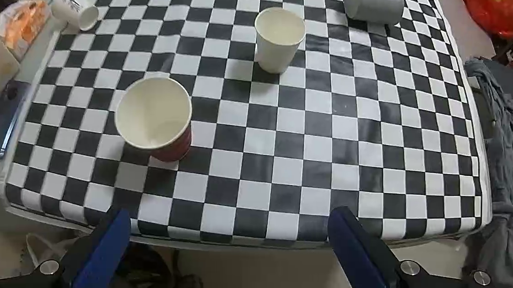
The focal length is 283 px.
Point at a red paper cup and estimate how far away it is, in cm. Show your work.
Location: (157, 119)
Edge pixels: (114, 118), (191, 118)
Apparent size = 191 - 114 = 77 px
Physical size ≈ 9.2 cm
Distance from the camera = focal length * physical size / apparent size = 283 * 9.2 / 77 = 33.8 cm
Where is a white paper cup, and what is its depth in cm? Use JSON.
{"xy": [278, 38], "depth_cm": 39.4}
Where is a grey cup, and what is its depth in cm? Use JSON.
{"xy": [374, 1], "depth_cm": 44.0}
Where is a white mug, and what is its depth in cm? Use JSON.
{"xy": [76, 7], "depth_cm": 45.9}
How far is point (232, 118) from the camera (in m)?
0.431
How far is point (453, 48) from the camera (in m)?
0.489
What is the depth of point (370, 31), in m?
0.496
